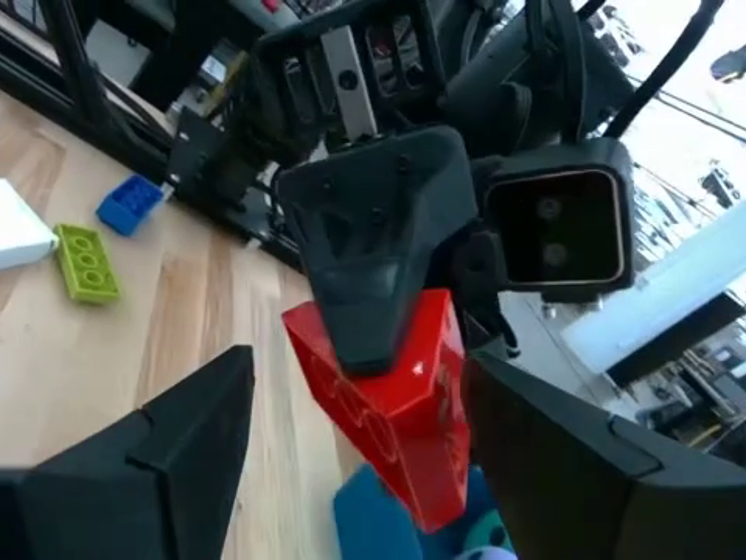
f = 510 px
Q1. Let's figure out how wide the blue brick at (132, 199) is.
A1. 1.3 inches

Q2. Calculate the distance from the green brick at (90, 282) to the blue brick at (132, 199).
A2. 4.3 inches

